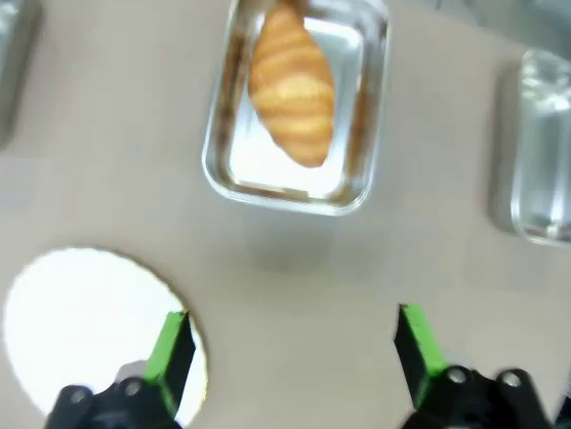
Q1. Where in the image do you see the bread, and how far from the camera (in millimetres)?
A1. (293, 82), 267 mm

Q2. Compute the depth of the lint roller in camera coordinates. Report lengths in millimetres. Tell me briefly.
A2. I can't see the lint roller here.

